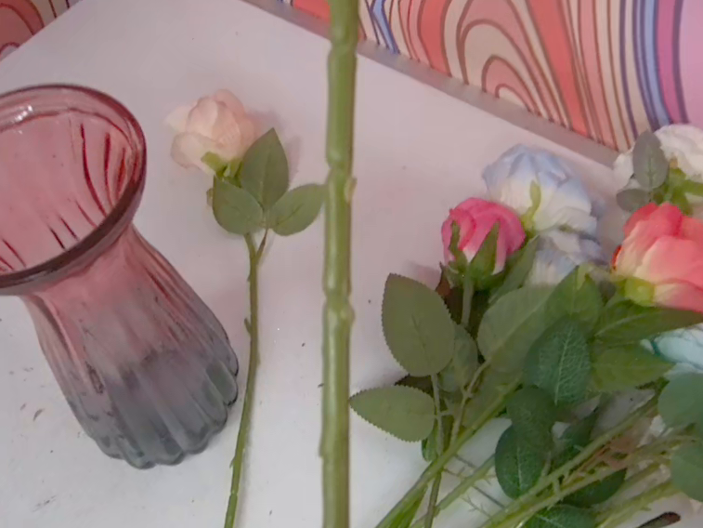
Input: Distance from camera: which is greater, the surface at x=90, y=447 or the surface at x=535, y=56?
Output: surface at x=535, y=56
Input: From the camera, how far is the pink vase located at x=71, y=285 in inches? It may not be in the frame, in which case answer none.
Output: 9.7
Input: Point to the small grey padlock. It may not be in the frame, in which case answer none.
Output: none
